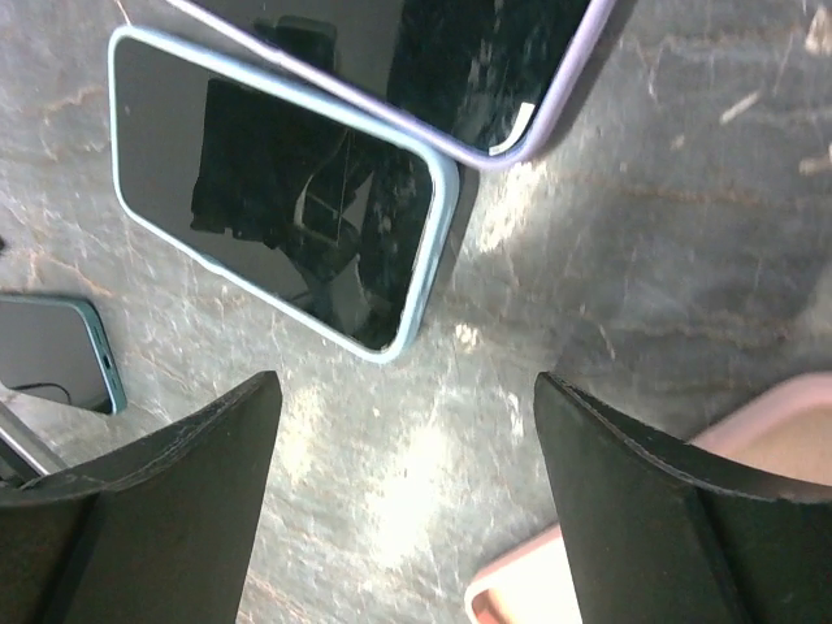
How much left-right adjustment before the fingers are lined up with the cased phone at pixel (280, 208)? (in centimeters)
Lining my fingers up with the cased phone at pixel (280, 208) takes a sideways move of 4.3 centimeters to the left.
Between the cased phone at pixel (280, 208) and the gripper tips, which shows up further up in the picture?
The cased phone at pixel (280, 208) is further up in the picture.
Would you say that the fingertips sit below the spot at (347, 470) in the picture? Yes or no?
No.
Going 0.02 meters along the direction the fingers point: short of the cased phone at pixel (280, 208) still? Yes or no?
Yes
